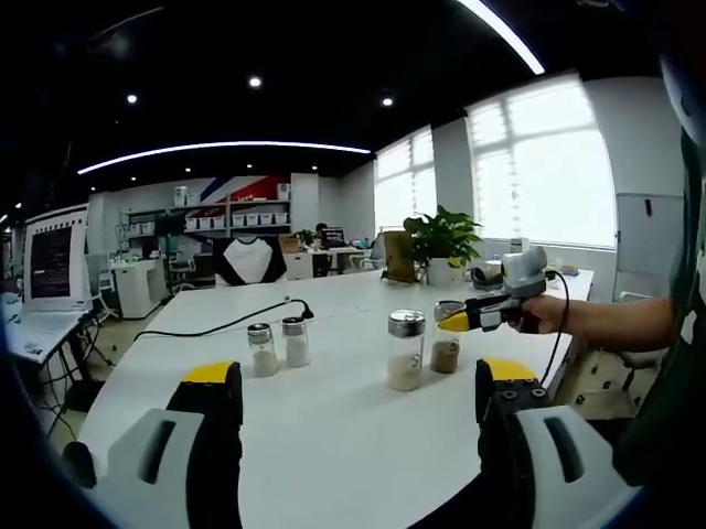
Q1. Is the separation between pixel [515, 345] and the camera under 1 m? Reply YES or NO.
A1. YES

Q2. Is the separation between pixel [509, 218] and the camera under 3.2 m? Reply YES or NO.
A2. YES

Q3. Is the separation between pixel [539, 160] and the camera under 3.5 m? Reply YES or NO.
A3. YES

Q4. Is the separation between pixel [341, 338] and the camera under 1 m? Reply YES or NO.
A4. YES

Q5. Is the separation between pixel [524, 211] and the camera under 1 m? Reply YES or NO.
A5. NO

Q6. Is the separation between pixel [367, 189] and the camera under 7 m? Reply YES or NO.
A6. YES

